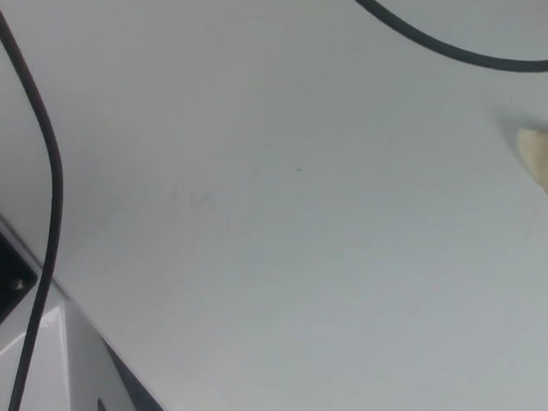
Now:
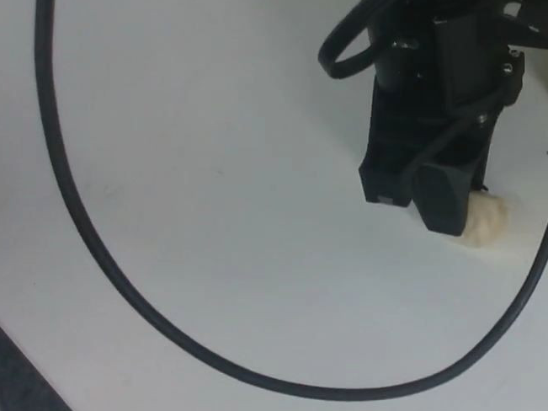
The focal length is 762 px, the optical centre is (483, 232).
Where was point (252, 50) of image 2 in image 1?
[321, 26]
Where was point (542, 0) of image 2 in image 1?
moved
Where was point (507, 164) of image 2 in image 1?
out of view
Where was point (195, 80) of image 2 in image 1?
[267, 68]
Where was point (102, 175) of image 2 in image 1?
[188, 182]
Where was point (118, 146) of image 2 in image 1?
[200, 149]
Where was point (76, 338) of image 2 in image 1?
[179, 357]
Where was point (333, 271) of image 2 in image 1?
[420, 272]
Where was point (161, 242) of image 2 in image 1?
[248, 250]
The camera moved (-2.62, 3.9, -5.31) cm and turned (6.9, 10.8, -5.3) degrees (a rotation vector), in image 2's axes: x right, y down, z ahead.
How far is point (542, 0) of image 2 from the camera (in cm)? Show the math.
Same point in image 1: it moved, so can't triangulate
Estimated depth ≈ 32.2 cm
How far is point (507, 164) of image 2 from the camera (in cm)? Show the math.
Same point in image 1: out of view, so can't triangulate
Estimated depth ≈ 45.7 cm
